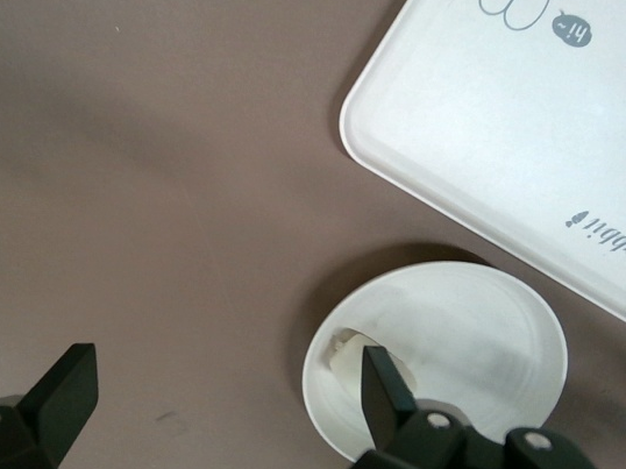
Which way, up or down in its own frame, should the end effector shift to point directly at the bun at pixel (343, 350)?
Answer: To aim directly at the bun at pixel (343, 350), the end effector must shift, in its own frame, down.
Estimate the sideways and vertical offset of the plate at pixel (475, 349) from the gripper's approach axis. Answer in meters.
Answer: It's 0.185 meters right and 0.074 meters down in the gripper's frame.
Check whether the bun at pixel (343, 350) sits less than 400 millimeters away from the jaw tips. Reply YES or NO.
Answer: YES
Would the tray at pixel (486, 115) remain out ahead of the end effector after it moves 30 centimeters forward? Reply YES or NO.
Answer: NO
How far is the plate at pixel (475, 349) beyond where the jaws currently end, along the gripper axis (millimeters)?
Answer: Looks like 191 millimeters.
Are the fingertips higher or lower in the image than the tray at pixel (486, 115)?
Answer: In the image, the fingertips appear lower than the tray at pixel (486, 115).
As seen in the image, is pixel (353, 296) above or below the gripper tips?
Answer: In the image, pixel (353, 296) is above the gripper tips.
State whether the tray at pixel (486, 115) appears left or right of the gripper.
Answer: Confirmed: right.
